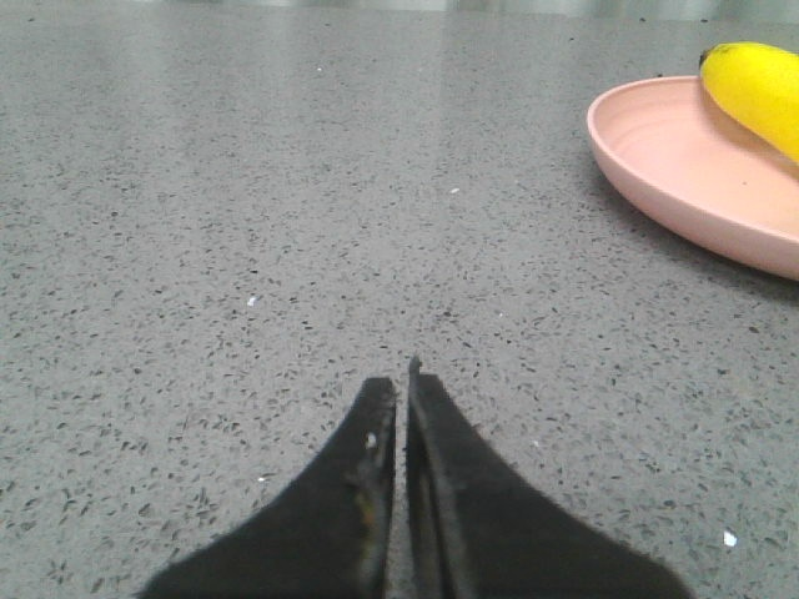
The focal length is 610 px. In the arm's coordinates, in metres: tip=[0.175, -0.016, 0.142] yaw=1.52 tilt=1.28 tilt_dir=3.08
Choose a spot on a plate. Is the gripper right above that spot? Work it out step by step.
Plate: at (692, 167)
Going straight down, the gripper lands at: (385, 555)
Gap right in the image ≈ 0.150 m
Gap up in the image ≈ 0.207 m
Image right, in the arm's axes = (cos(yaw), sin(yaw)) = (cos(1.52), sin(1.52)) = (0.051, 0.999)
Image up, in the arm's axes = (-sin(yaw), cos(yaw)) = (-0.999, 0.051)
Move = gap right · image right + gap up · image up = 0.150 · (0.051, 0.999) + 0.207 · (-0.999, 0.051) = (-0.199, 0.160) m
New position = tip + move = (0.175, -0.016) + (-0.199, 0.160) = (-0.024, 0.144) m
Length of the move = √((-0.199)² + 0.160²) = 0.255 m
Lined up (within 0.02 m)? 0.255 ≥ 0.02, so no
